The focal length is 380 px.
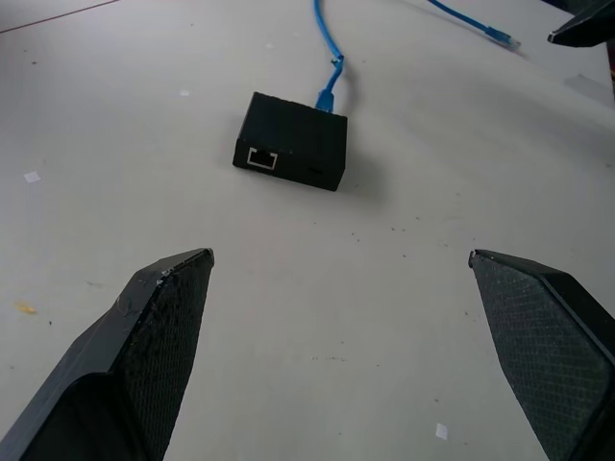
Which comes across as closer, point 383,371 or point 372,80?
point 383,371

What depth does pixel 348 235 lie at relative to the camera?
0.190 metres

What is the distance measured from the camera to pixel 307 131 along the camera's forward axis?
20.5cm

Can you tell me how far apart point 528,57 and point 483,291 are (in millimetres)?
391

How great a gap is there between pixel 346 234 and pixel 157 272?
0.409 feet

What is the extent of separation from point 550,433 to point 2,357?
157 millimetres

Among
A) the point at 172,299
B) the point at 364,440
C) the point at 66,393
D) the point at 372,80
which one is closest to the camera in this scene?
the point at 66,393

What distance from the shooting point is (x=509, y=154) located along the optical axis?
273 millimetres

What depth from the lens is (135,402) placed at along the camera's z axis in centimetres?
6.1

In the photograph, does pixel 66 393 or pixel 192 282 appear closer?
pixel 66 393

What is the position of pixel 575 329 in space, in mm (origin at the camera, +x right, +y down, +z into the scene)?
(45, 16, 63)

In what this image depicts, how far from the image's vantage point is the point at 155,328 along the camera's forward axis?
6.7 centimetres

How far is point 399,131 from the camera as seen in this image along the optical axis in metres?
0.253

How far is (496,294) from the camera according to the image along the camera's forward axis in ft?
0.294

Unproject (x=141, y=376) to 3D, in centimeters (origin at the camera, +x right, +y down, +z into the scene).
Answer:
(-2.8, 2.4, 6.3)

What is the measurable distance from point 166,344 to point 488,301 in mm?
76

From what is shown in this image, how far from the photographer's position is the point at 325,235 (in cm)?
18.6

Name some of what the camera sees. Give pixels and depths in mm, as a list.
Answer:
- box (291,154): 192 mm
